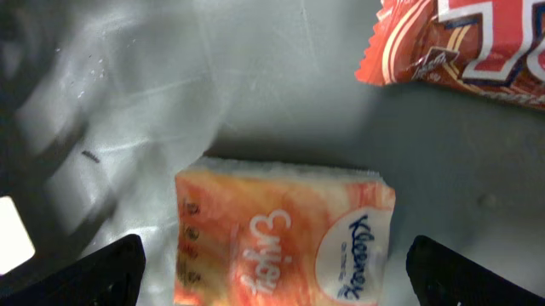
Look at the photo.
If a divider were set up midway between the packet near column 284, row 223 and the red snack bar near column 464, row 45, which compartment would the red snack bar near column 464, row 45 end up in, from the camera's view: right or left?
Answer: Right
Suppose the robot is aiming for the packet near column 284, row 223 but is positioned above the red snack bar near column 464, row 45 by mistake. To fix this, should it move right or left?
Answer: Left
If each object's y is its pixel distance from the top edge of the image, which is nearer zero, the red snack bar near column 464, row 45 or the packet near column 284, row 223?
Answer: The red snack bar
